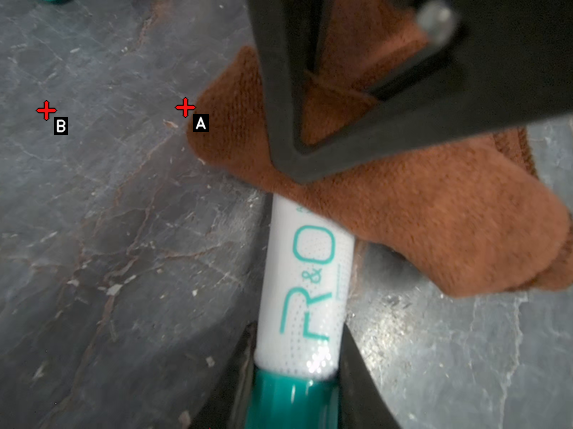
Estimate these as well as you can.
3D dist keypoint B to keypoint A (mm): 65
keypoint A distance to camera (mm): 128
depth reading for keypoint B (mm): 119
